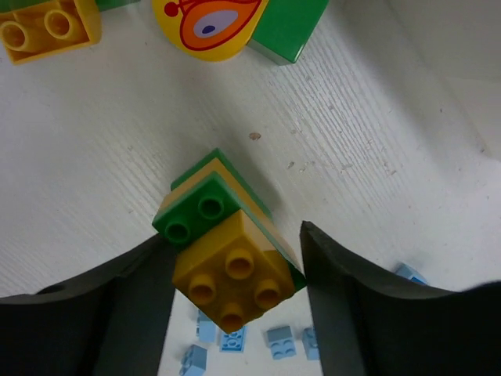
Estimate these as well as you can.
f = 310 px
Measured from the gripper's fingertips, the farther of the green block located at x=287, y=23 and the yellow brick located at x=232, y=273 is the green block.
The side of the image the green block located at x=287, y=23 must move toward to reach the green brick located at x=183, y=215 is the left.
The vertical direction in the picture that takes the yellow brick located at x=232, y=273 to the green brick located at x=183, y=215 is up.
